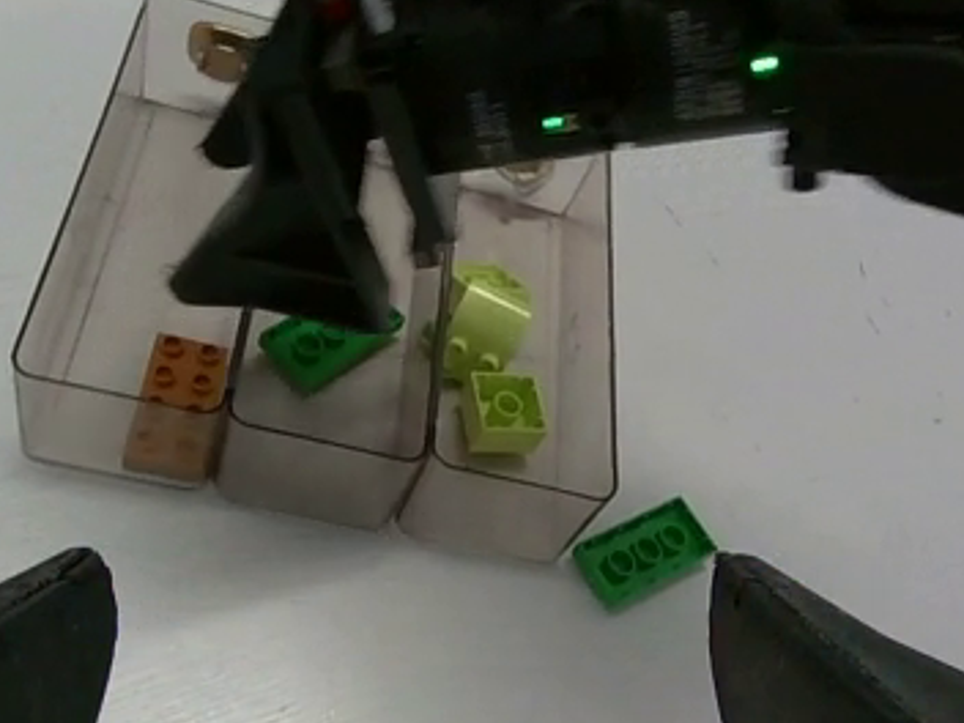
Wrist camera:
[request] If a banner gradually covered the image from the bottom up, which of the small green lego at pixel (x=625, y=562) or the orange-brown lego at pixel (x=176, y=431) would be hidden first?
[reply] the small green lego
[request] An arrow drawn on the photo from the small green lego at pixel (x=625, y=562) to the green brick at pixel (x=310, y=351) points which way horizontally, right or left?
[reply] left
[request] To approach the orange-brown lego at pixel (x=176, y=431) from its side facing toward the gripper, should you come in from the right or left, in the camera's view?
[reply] right
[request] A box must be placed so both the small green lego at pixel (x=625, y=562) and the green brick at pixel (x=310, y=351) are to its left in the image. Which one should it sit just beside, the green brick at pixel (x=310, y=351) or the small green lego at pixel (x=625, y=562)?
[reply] the small green lego
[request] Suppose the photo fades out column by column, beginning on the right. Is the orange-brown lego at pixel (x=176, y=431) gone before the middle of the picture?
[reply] no
